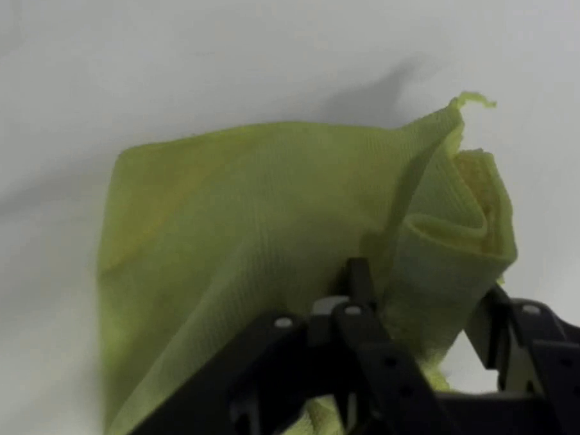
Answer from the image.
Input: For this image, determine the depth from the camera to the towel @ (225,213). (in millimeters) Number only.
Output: 174
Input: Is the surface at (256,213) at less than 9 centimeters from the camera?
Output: no
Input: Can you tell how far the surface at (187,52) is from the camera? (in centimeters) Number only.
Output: 19.9
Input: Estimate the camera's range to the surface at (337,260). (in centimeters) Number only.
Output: 16.2
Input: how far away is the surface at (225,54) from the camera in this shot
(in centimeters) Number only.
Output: 20.3
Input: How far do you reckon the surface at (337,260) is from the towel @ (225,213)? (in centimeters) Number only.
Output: 4.5
